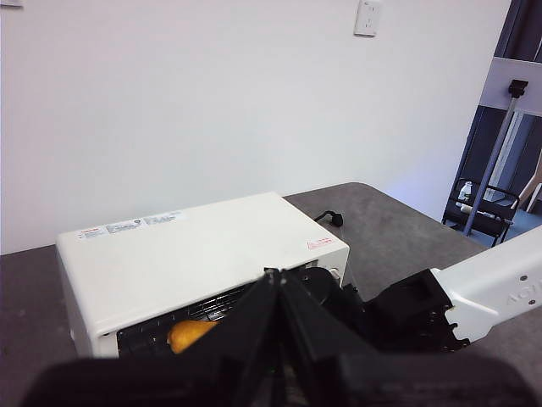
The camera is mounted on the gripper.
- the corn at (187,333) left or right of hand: Left.
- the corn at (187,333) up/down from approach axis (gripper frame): Down by 24 cm.
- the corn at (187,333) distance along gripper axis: 27 cm.
